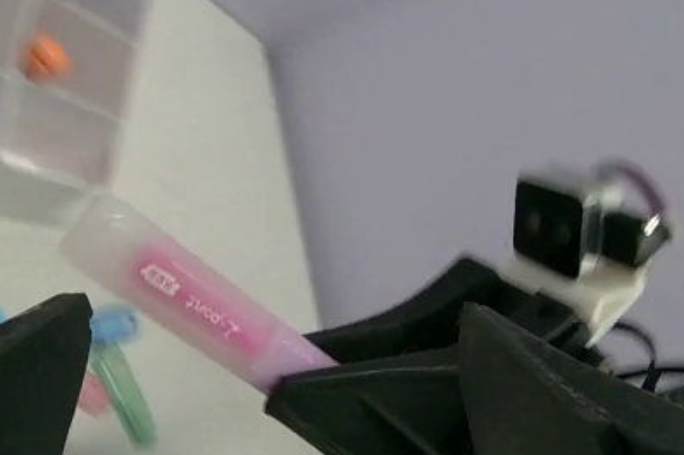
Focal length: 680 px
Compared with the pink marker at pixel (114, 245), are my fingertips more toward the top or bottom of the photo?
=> bottom
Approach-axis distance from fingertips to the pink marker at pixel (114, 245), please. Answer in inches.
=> 1.9 inches
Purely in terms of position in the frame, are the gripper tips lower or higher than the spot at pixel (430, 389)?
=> higher
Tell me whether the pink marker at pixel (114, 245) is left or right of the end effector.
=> left
